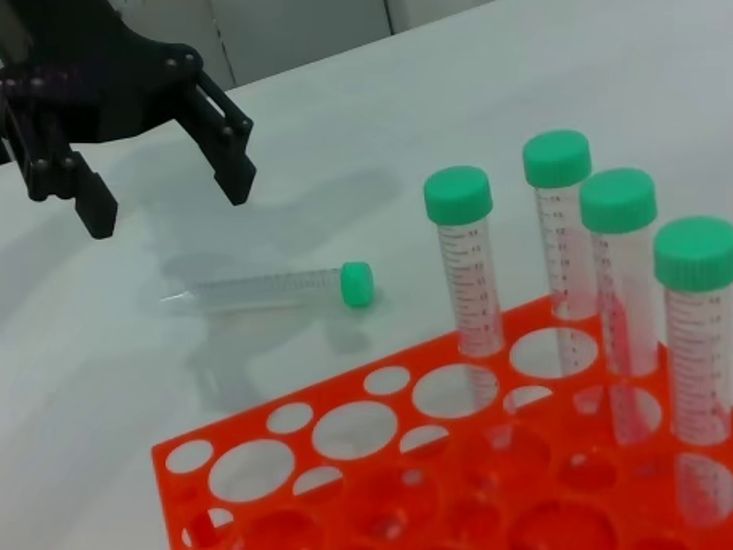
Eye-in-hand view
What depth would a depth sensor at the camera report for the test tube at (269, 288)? 537 millimetres
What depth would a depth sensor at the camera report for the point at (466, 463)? 331 millimetres
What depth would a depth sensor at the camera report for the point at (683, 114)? 611 millimetres
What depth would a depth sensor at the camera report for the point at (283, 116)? 742 millimetres
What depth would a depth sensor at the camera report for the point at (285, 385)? 465 millimetres
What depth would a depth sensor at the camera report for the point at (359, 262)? 513 millimetres
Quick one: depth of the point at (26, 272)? 615 millimetres
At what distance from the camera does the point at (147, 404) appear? 475 millimetres
